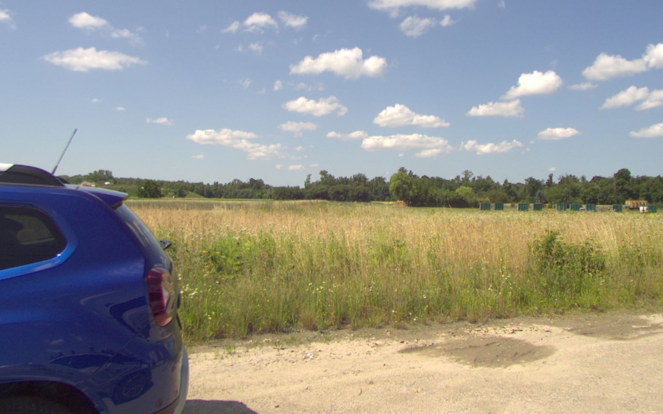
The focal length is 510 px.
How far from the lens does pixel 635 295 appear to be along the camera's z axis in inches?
316

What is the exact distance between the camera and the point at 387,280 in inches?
283

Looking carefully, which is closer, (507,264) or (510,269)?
(507,264)

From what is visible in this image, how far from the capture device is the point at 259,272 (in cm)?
713

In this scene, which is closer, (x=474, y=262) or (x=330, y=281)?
(x=330, y=281)

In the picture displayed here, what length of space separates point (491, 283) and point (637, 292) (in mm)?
3079

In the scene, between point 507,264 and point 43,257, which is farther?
point 507,264

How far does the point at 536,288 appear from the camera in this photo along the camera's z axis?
788 cm

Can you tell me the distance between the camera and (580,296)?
7954mm

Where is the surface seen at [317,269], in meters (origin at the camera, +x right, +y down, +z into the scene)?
(-0.22, 0.93, 7.94)

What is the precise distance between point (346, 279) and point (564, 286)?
3551 mm

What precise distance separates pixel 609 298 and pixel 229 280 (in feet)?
19.0

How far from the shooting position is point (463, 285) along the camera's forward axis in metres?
7.90

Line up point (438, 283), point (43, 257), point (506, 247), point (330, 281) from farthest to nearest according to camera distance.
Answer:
point (506, 247) → point (438, 283) → point (330, 281) → point (43, 257)

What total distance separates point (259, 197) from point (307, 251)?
25.1 meters

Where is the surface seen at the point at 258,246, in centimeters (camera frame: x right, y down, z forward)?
(-122, 64, 855)

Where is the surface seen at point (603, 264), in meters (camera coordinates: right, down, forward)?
(4.96, 1.00, 9.36)

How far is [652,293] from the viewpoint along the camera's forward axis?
8.62 m

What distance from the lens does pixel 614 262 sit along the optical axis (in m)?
9.96

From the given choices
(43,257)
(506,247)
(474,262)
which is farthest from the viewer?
(474,262)

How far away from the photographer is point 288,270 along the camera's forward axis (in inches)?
305

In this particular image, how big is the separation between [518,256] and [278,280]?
12.9ft

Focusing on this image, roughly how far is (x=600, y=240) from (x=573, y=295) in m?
4.42
